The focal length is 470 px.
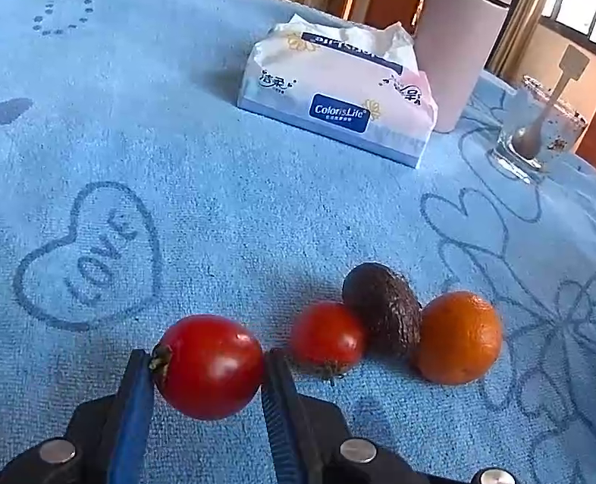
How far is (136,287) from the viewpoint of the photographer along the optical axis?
0.17 metres

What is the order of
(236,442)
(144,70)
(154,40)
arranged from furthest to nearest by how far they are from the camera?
(154,40), (144,70), (236,442)

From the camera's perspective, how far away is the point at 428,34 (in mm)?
341

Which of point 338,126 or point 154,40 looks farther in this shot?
point 154,40

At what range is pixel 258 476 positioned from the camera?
13.2cm

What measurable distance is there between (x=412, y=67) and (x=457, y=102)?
83 millimetres

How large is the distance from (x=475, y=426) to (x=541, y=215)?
0.21m

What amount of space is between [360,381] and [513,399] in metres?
0.08

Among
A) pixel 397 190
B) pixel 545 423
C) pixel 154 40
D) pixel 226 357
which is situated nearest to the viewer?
pixel 226 357

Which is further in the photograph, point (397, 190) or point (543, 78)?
point (543, 78)

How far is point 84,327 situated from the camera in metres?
0.15

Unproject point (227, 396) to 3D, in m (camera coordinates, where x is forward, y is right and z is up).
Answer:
(0.112, -0.017, -0.039)

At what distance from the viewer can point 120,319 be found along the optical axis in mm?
156

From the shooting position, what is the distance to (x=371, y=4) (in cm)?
121.9

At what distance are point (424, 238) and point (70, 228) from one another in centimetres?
17.9

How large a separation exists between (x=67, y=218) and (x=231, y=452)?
0.12m

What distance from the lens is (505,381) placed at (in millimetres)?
194

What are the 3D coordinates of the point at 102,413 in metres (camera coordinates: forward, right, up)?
(0.087, -0.040, -0.037)

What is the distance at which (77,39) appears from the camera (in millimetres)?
304

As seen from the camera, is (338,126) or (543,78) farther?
(543,78)

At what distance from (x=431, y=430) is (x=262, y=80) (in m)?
0.22

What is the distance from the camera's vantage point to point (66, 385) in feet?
0.43

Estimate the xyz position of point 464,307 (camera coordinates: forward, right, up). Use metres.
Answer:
(0.171, 0.065, -0.025)
